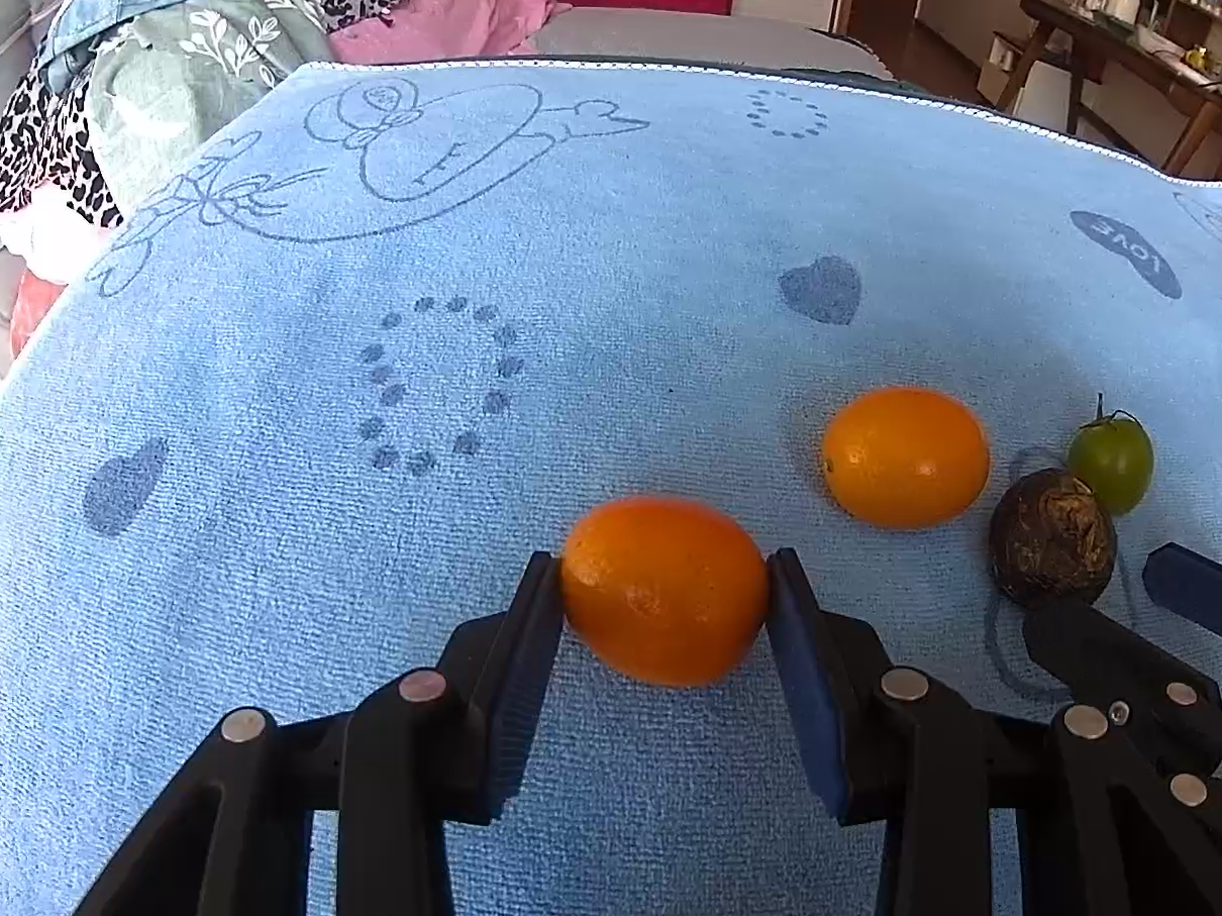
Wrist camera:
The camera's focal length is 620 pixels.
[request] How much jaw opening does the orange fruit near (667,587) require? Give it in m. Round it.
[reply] 0.04 m
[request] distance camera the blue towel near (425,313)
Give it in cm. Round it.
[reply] 19 cm
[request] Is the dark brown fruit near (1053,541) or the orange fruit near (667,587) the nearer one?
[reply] the orange fruit
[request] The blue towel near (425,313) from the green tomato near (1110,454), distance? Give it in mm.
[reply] 216 mm
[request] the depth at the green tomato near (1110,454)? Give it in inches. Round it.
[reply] 6 in
